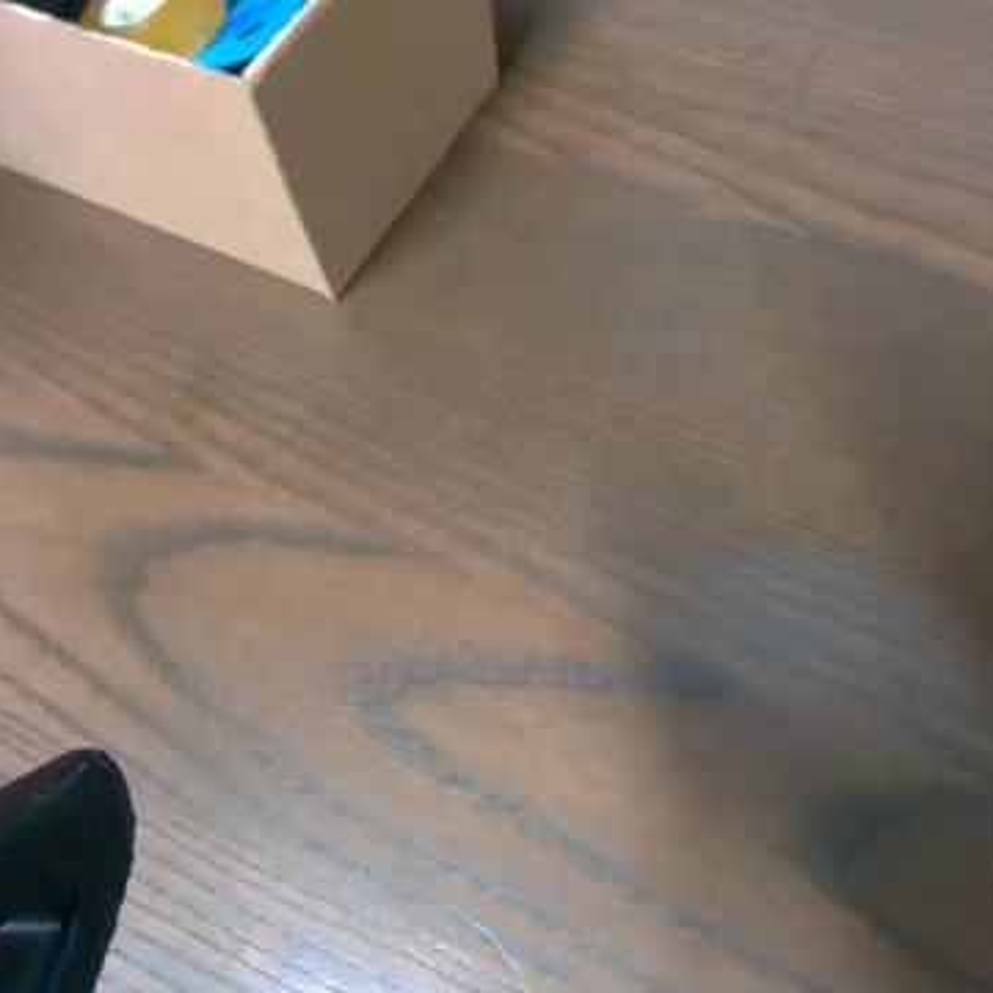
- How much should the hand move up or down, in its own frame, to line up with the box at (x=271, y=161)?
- 50 millimetres up
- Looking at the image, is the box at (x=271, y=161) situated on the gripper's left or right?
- left
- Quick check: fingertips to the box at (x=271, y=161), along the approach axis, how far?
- 220 millimetres
